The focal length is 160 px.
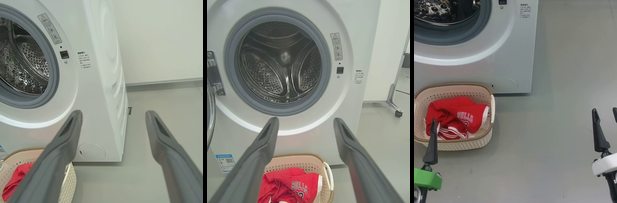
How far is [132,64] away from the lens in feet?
3.554

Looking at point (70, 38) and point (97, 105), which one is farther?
point (97, 105)

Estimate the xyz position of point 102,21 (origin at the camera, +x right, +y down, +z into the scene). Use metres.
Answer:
(0.000, -0.250, 0.523)

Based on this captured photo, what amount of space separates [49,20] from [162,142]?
0.447 meters

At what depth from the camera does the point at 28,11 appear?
43.0cm

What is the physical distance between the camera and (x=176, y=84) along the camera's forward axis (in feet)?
3.941

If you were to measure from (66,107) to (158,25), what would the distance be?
0.750 metres

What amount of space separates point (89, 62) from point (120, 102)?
336 mm

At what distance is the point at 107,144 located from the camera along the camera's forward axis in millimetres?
595

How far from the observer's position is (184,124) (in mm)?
808

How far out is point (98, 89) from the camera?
48.2 centimetres

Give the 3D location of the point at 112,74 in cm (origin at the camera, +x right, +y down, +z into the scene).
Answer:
(3.6, -9.9, 60.8)

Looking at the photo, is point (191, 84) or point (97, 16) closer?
point (97, 16)

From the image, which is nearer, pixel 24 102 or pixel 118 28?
pixel 24 102

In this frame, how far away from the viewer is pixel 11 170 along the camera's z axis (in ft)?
2.043

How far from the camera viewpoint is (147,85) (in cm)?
127.9

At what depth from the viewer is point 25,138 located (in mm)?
652

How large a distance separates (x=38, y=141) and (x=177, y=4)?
975 millimetres

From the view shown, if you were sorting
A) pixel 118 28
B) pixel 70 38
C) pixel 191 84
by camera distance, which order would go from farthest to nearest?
pixel 191 84
pixel 118 28
pixel 70 38

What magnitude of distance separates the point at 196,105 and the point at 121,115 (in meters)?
0.493

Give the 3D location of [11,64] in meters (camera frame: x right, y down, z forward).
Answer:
(-0.360, -0.147, 0.659)

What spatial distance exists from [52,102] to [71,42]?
0.742 ft

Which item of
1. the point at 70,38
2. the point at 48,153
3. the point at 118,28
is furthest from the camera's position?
the point at 118,28
